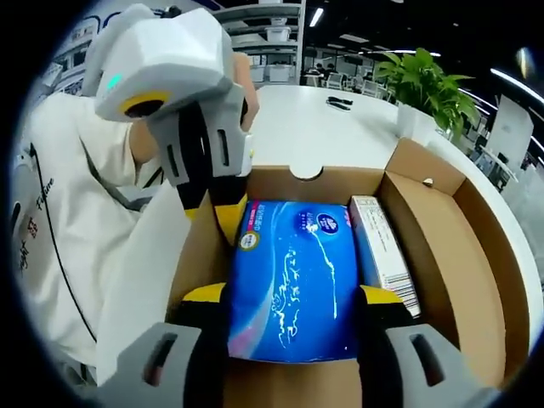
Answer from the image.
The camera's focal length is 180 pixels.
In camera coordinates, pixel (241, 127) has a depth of 11.6 cm.
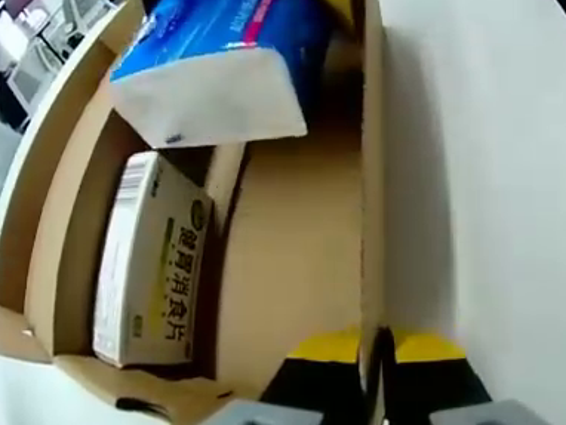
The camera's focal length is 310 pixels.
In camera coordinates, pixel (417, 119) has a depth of 19.0 cm.
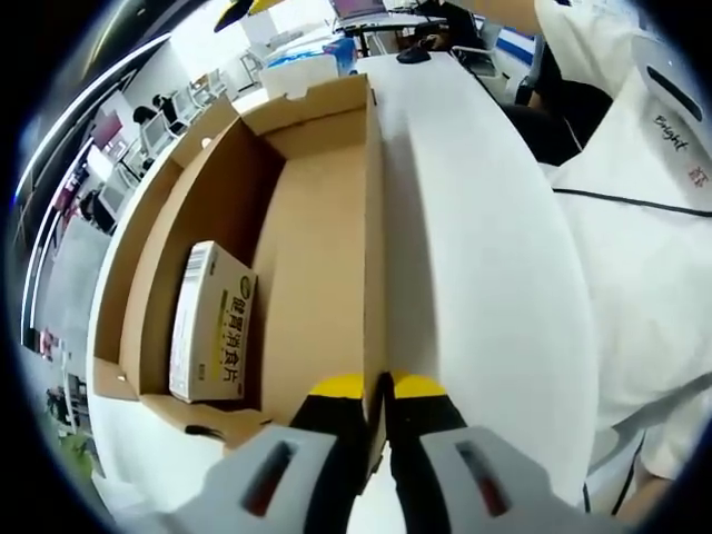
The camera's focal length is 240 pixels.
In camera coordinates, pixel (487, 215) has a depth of 19.3 cm.
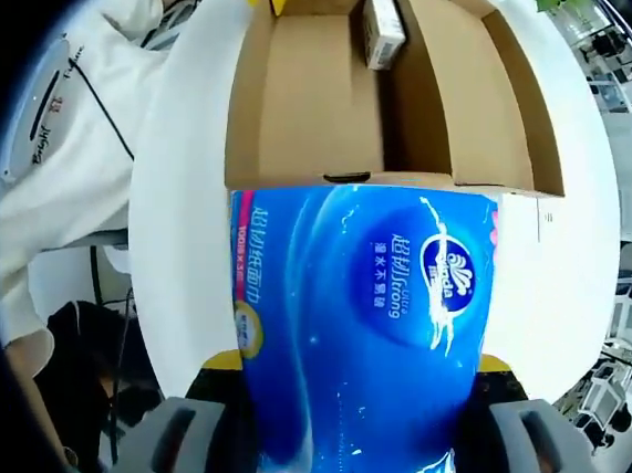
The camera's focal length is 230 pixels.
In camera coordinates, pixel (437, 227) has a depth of 5.7 cm.
